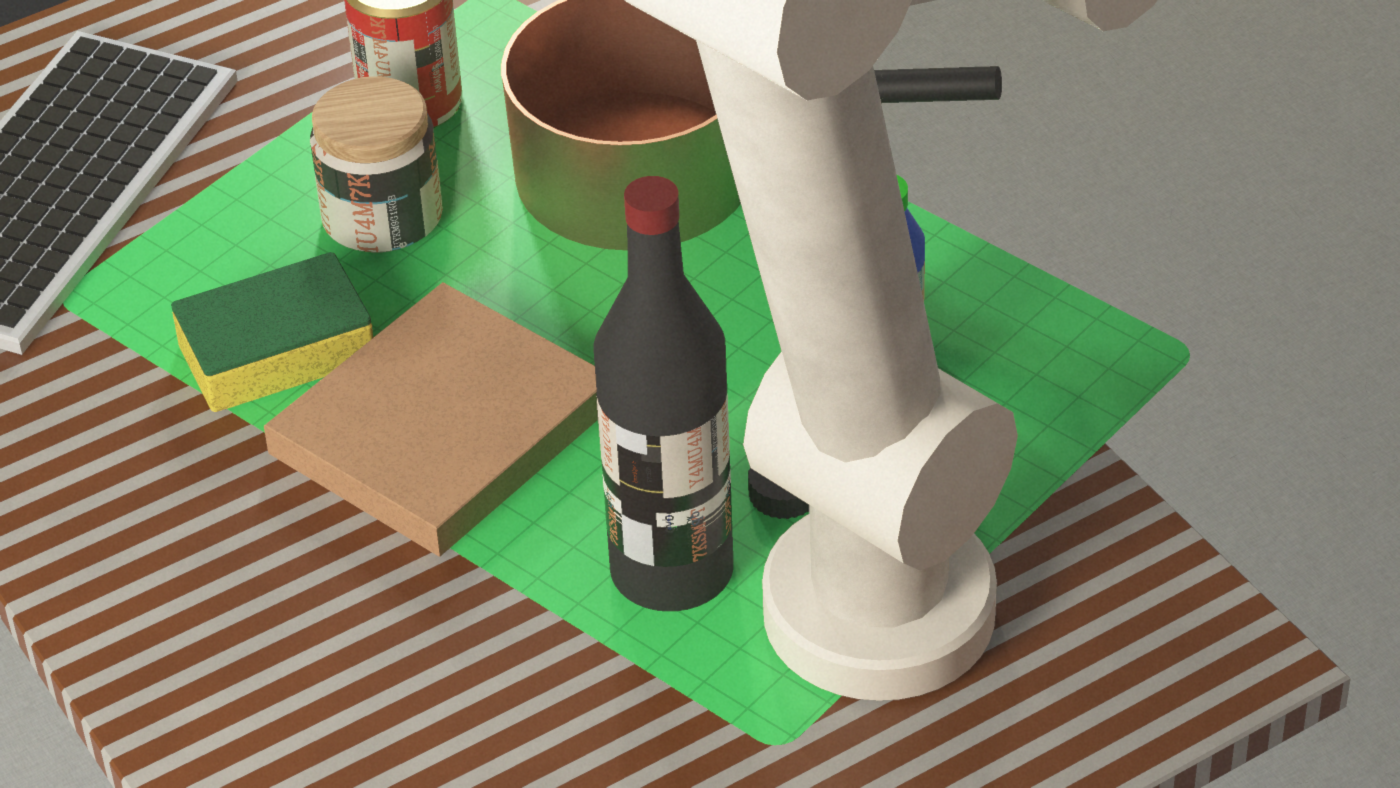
Guess how far the bottle at (663, 419) is from the lens. (in cm) Round it. Write numbers in words. Answer: one hundred ninety-four centimetres
The box at (438, 418) is how far from the camera (cm)? Round it. Write numbers in words. Answer: two hundred fourteen centimetres
camera distance: the keyboard at (87, 164) less than point (928, 529)? Return a boolean. Answer: false
Distance between the keyboard at (87, 164) and the box at (438, 418) please
(in cm) Round it. Write numbers in words. Answer: thirty-seven centimetres
Guess how far the sponge at (271, 330) is from the lens. (in cm) Round it. Write numbers in words. Answer: two hundred nineteen centimetres
What depth would a depth sensor at the camera report for point (991, 556) (cm)? Round it. Write numbers in words. Answer: two hundred eight centimetres
how far away is point (192, 227) from the camera in this shot
(in cm) Round it. Write numbers in words. Answer: two hundred thirty-two centimetres
